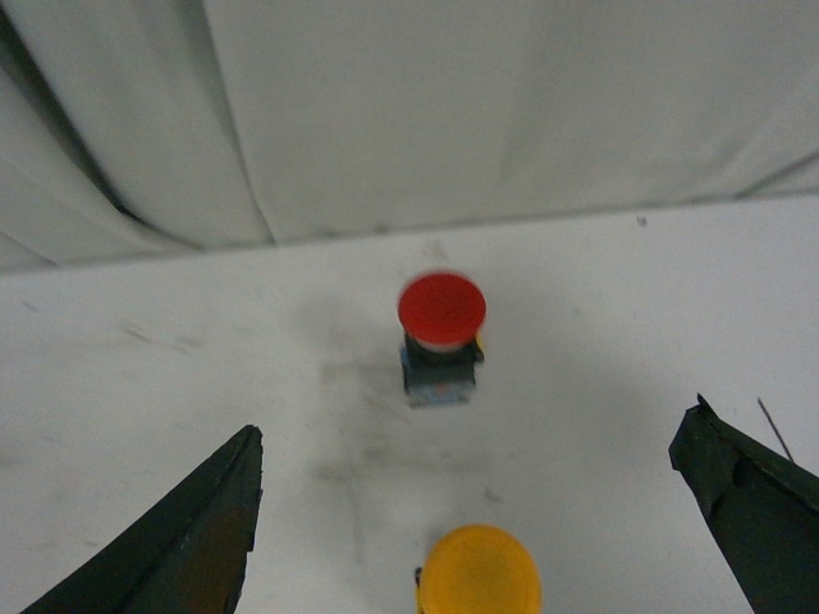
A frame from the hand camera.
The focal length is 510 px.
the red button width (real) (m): 0.037
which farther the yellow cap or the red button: red button
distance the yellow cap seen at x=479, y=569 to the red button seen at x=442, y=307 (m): 0.103
